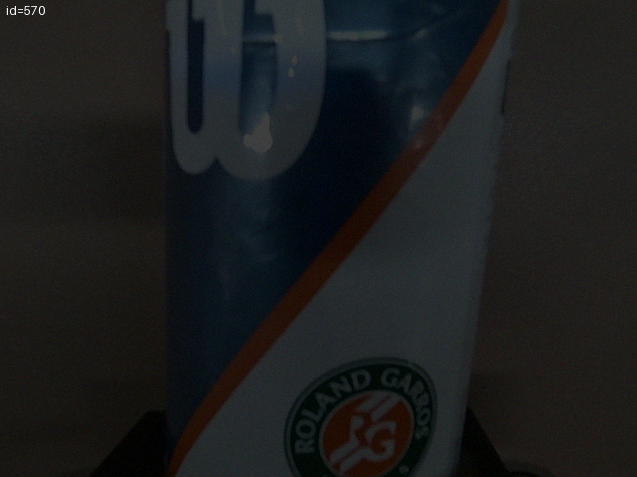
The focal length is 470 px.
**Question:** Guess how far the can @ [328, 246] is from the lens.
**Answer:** 7.8 centimeters

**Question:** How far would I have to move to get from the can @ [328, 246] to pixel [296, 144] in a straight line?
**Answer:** 1.7 centimeters

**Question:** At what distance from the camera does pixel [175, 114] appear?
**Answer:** 8.6 centimeters

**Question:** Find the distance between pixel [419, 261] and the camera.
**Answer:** 8.0 centimeters

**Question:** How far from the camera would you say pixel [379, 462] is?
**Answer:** 8.6 centimeters

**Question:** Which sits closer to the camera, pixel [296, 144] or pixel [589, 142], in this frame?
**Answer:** pixel [296, 144]

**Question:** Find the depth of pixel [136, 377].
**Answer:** 15.9 centimeters

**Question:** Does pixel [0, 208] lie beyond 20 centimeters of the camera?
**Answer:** no

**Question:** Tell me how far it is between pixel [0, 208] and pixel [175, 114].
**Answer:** 10.0 centimeters

